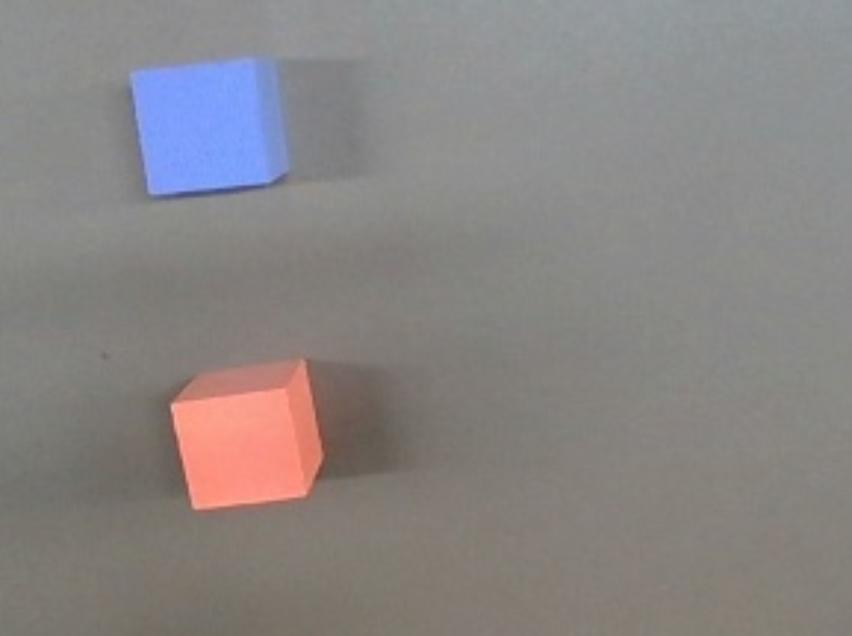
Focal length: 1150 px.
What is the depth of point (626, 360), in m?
0.64
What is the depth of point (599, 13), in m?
0.59
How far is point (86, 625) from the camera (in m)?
0.69
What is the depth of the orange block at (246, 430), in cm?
63.0
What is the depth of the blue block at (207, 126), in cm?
55.1
